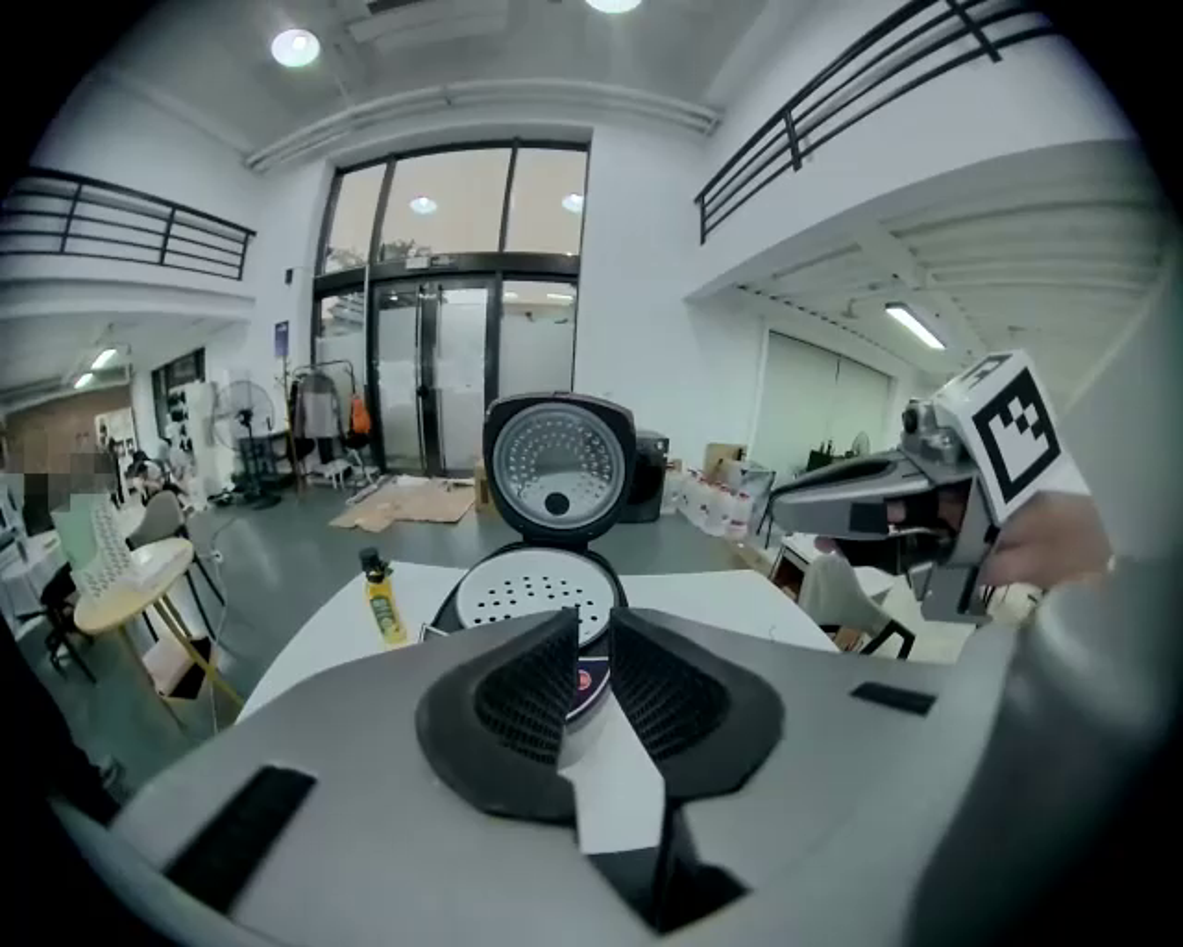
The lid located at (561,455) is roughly 25.8 cm across.
